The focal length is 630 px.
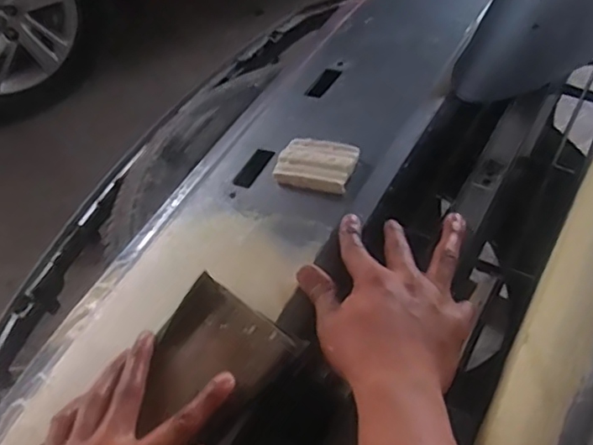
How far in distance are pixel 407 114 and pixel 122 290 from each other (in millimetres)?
317

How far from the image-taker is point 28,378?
1.807ft

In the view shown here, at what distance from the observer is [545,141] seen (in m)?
0.607

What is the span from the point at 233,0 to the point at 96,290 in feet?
5.651

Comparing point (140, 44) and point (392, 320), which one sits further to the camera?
point (140, 44)

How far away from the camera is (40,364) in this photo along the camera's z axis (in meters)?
0.557

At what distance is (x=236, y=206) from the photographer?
56.3 cm

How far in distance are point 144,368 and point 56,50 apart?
5.926 ft

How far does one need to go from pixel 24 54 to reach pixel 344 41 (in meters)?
1.560

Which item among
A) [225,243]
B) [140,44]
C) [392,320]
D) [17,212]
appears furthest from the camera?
[140,44]

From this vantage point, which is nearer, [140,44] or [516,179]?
[516,179]

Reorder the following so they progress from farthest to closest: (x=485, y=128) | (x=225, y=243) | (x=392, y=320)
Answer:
(x=485, y=128)
(x=225, y=243)
(x=392, y=320)

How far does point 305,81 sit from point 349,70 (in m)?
0.050

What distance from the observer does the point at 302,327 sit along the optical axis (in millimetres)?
480

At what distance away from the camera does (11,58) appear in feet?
6.394

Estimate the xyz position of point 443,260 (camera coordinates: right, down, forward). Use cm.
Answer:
(11.1, 2.9, 47.3)

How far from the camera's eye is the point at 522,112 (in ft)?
1.961

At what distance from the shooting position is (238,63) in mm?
879

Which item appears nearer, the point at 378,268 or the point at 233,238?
the point at 378,268

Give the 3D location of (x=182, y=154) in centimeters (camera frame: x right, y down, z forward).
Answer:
(-12.6, -7.5, 69.6)

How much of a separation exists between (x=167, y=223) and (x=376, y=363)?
26.5 centimetres

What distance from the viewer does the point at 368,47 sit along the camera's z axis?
705 millimetres

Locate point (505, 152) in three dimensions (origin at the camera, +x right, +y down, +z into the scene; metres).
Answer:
(0.187, -0.063, 0.563)
